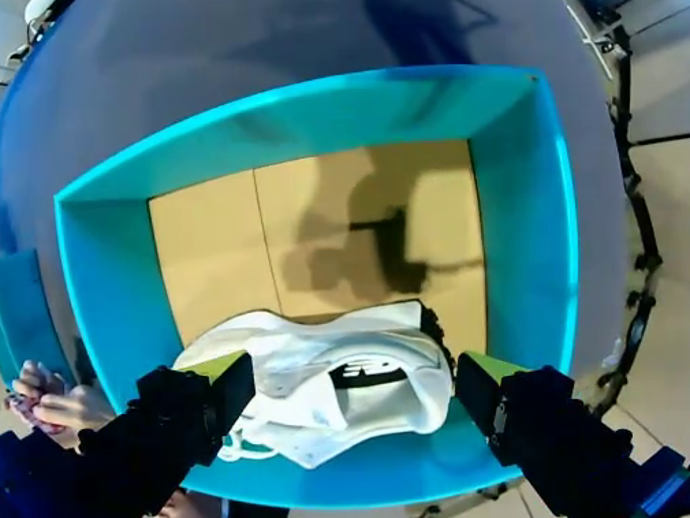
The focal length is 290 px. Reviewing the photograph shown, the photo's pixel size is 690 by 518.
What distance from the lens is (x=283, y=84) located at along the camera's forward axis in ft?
0.831

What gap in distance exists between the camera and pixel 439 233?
266 mm

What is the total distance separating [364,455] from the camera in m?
0.218

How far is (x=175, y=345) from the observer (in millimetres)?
299

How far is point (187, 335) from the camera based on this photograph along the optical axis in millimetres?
307

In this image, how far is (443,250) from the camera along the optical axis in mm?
269

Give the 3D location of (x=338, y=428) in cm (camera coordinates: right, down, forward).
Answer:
(-0.6, 13.1, 19.6)

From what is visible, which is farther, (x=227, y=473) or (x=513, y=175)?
(x=227, y=473)

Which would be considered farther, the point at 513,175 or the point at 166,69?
the point at 166,69

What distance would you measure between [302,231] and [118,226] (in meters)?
0.201

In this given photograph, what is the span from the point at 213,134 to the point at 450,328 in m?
0.272

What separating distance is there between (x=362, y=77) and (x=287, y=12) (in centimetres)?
23.4

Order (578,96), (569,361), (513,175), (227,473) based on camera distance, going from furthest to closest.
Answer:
(578,96) > (227,473) > (513,175) > (569,361)

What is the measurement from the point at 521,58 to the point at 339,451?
437 mm

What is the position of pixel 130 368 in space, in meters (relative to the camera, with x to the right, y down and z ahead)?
(-0.217, 0.113, 0.217)

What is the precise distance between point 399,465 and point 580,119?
41.7 cm

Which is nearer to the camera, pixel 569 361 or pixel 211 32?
pixel 569 361

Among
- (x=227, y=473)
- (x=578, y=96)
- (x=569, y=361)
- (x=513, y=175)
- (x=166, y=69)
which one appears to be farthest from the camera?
(x=166, y=69)

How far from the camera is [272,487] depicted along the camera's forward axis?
7.47 inches

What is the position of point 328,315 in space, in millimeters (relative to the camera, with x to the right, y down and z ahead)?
(-17, 56, 288)

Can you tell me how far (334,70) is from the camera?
24.7 cm

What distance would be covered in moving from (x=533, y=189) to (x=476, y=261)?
0.400 ft

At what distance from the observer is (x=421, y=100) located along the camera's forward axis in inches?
5.89
